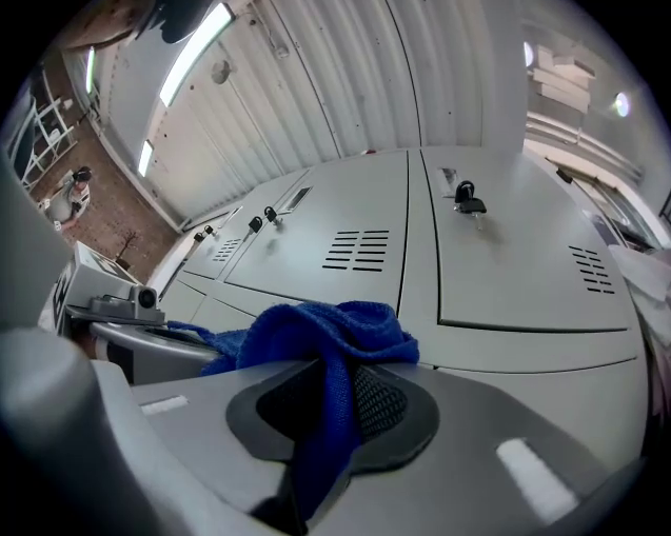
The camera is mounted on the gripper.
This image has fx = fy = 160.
- 3D dist the surface at [431, 237] to the surface at [405, 382]: 0.140 m
- distance between the cloth at [331, 395] and the key lock at [466, 197]: 0.218 m
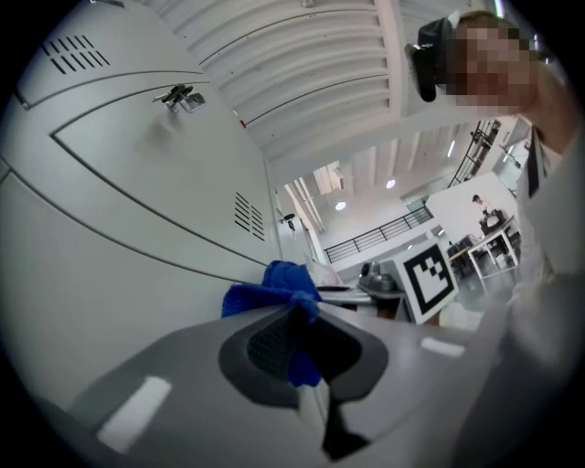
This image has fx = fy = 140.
- 3D dist the surface at [364, 139] to the surface at [370, 235]: 5.525 m
- distance between the surface at [412, 203] and the surface at [406, 301]: 7.593 m
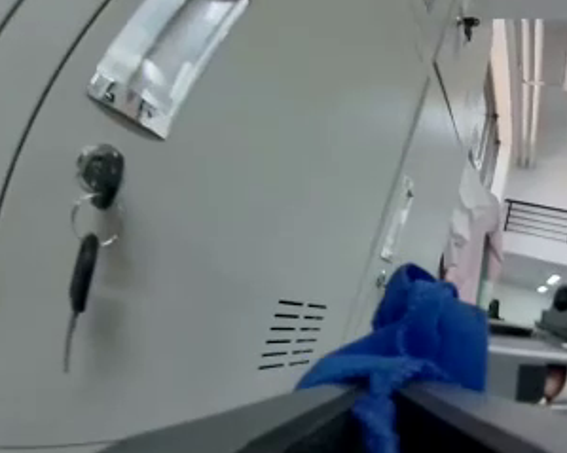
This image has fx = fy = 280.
- 3D dist the surface at [393, 186] to the locker door at [200, 224]: 0.230 m
- distance between the surface at [493, 124] and the surface at [277, 177]: 6.008 m
